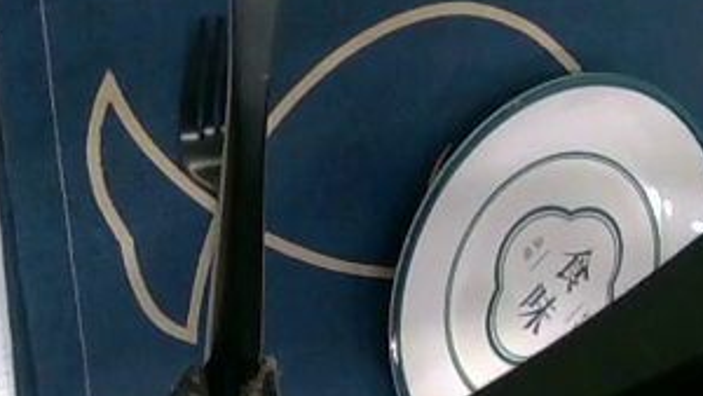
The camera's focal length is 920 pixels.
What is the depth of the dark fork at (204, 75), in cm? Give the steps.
Real size ≈ 5.6 cm
Endpoints: (201, 183), (207, 17)
Size in pixels = √((207 − 201)² + (183 − 17)²) = 166 px
Depth = focal length × real size ÷ size in pixels = 920 × 5.6 ÷ 166 = 31.0 cm
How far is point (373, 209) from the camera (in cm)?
35.3
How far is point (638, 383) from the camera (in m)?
0.15
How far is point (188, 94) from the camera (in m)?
0.31
